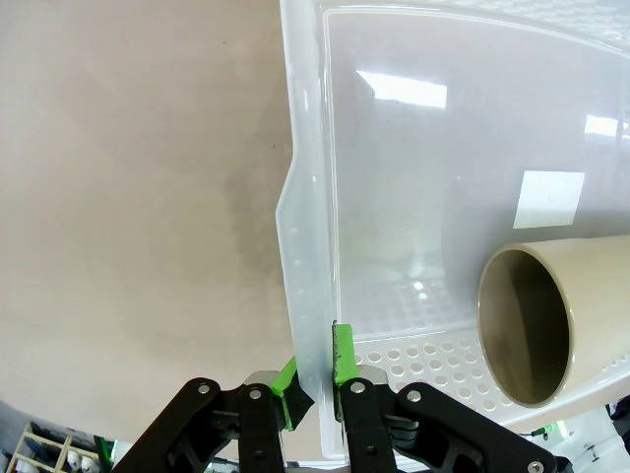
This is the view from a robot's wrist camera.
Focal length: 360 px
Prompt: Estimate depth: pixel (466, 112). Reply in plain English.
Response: The picture puts pixel (466, 112) at a depth of 15.0 cm.

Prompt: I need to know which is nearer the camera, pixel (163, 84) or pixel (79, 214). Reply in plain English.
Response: Between pixel (163, 84) and pixel (79, 214), the one that comes first in depth is pixel (163, 84).

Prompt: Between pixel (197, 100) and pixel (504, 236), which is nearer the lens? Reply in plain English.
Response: From the camera's viewpoint, the closer of pixel (504, 236) and pixel (197, 100) is pixel (197, 100).

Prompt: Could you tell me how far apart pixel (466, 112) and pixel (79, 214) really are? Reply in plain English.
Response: Straight-line distance, pixel (466, 112) to pixel (79, 214): 21.2 cm.

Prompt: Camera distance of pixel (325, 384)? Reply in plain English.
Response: The distance from the camera to pixel (325, 384) comes out to 11.8 cm.

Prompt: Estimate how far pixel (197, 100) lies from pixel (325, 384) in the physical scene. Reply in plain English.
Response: The actual distance between pixel (325, 384) and pixel (197, 100) is close to 13.1 cm.

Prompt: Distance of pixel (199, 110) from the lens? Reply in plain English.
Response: Pixel (199, 110) sits 15.0 cm from the camera.

